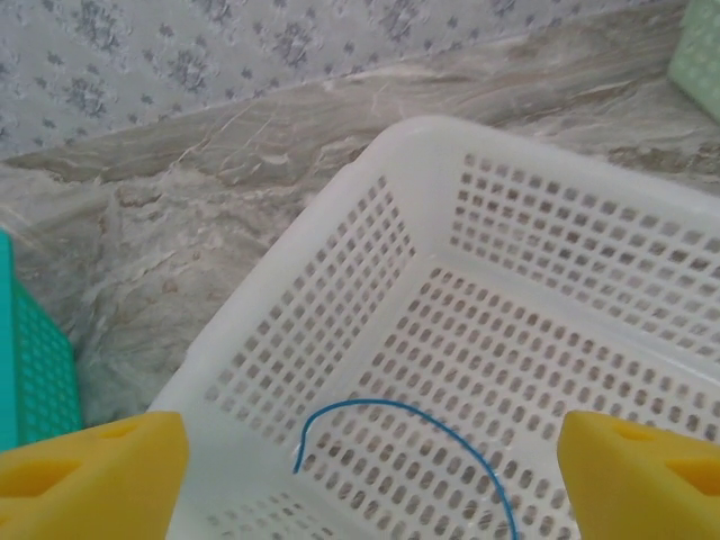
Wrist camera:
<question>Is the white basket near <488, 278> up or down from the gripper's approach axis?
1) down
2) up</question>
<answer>1)</answer>
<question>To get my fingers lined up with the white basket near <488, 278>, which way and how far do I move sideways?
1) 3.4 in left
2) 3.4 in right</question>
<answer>2)</answer>
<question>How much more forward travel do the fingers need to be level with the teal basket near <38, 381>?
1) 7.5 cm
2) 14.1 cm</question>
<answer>2)</answer>
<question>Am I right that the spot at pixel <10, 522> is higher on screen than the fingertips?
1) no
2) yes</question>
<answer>1)</answer>
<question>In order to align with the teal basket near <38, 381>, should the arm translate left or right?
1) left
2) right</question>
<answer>1)</answer>
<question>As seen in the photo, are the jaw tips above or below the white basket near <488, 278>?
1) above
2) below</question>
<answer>2)</answer>
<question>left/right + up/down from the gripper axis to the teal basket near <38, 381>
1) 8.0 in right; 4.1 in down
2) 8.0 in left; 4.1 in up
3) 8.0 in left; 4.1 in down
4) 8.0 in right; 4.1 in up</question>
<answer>3)</answer>
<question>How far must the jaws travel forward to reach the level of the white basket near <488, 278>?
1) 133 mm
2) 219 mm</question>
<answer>2)</answer>
